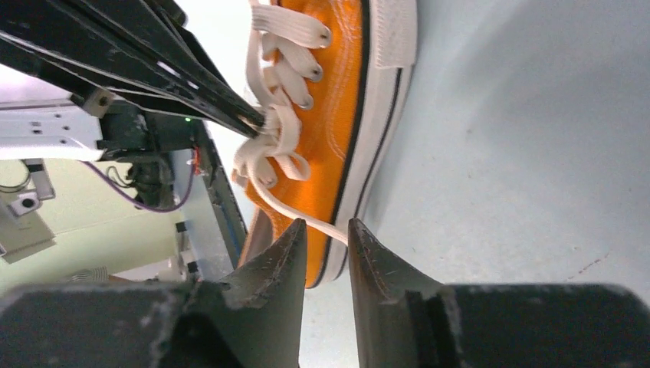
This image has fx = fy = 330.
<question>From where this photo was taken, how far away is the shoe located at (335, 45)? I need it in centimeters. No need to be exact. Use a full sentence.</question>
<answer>The distance from the camera to the shoe located at (335, 45) is 15 centimeters.</answer>
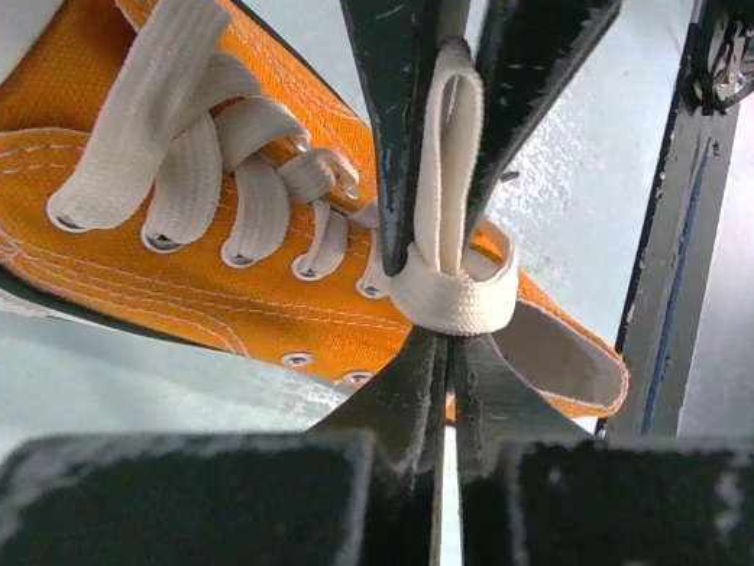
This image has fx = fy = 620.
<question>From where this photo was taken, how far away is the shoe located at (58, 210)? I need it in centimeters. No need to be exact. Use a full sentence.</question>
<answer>The distance from the camera to the shoe located at (58, 210) is 10 centimeters.</answer>
